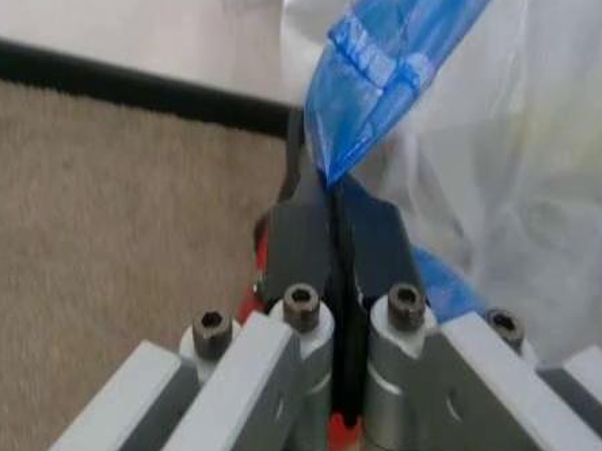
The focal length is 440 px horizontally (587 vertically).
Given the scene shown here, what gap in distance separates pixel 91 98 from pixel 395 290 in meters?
0.588

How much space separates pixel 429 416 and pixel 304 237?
0.042 metres

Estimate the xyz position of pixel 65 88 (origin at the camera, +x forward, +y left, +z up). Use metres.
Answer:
(0.559, 0.309, 0.134)

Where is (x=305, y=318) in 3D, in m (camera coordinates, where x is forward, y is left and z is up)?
(0.088, -0.001, -0.014)

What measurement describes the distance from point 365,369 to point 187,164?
538 millimetres

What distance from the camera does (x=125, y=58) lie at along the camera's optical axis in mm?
548

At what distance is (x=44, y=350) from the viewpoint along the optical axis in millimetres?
443

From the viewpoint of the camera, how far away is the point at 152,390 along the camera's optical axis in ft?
0.230

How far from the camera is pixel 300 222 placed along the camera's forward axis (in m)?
0.115

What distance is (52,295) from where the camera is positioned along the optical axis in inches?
18.36

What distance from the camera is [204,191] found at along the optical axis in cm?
59.3

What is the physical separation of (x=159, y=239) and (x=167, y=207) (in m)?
0.036

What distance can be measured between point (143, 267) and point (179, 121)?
181 mm

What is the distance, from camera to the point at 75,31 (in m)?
0.513

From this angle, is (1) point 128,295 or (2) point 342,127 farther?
(1) point 128,295

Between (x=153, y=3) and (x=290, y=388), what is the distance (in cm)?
50.9

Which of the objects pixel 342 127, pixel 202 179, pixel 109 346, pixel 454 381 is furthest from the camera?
pixel 202 179

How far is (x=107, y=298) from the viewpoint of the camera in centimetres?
48.9

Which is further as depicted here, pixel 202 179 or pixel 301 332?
pixel 202 179

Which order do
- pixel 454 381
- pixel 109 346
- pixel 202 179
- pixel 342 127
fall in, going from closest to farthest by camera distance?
pixel 454 381 → pixel 342 127 → pixel 109 346 → pixel 202 179

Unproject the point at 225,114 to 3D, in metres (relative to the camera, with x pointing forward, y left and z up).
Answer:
(0.634, 0.110, 0.122)

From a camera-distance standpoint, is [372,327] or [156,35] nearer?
[372,327]

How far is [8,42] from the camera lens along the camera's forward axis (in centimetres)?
50.7
